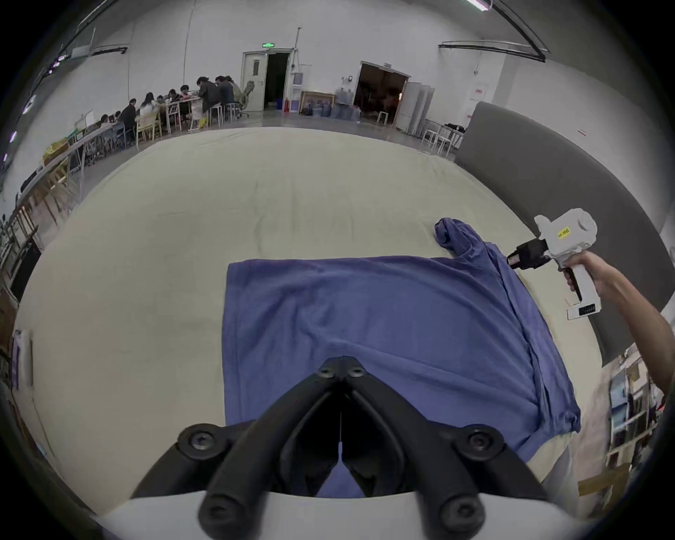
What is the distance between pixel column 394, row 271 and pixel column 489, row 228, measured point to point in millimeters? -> 463
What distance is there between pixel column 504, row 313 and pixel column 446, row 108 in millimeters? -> 8423
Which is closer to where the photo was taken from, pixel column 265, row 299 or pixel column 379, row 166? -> pixel column 265, row 299
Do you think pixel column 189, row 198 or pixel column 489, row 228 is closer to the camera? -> pixel column 189, row 198
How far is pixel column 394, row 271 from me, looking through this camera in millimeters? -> 289
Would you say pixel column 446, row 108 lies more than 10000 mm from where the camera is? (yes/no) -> no
